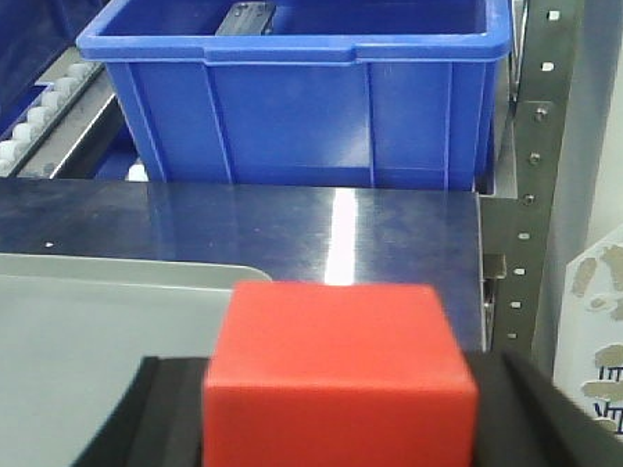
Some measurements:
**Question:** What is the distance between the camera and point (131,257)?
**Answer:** It's 0.547m away.

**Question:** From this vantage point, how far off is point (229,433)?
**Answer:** That's 0.082m.

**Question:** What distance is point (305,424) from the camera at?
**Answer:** Its depth is about 0.082m.

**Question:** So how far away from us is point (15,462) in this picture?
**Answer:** Close to 0.384m.

